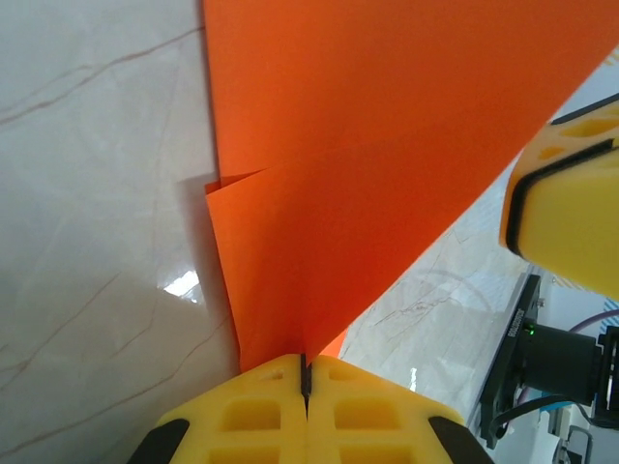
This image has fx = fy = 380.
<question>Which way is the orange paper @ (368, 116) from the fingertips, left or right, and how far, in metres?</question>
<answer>Right 0.014 m</answer>
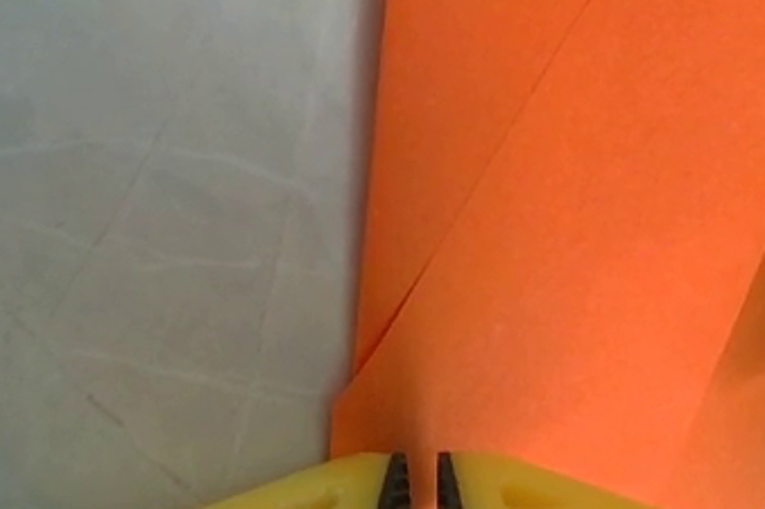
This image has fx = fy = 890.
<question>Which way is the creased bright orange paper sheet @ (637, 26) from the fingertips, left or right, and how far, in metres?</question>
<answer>Right 0.024 m</answer>
